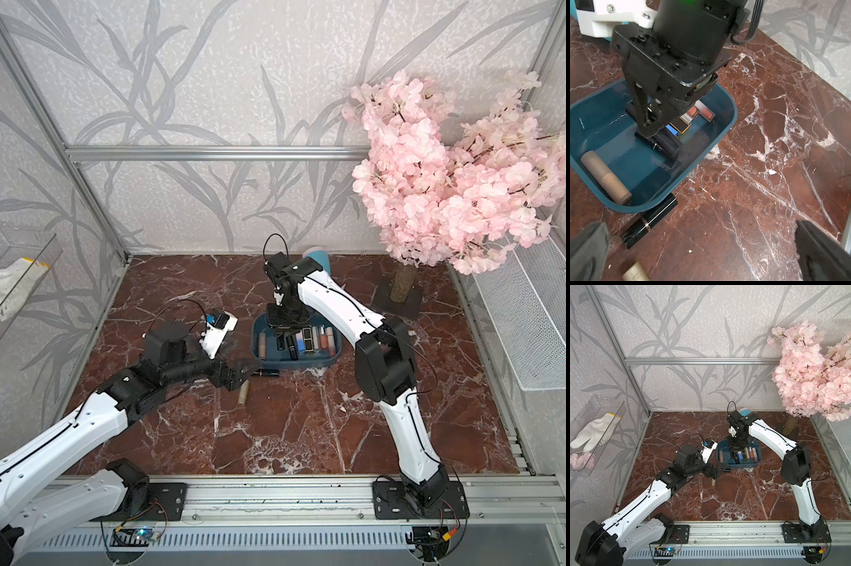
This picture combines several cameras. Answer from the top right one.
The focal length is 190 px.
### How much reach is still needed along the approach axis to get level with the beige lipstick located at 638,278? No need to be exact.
Approx. 0.06 m.

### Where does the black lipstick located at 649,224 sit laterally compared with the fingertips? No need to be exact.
0.06 m to the left, approximately.

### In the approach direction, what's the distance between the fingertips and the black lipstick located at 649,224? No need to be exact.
0.10 m more.

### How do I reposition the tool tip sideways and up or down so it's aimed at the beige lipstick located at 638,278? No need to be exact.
Roughly 0.07 m to the left and 0.15 m down.

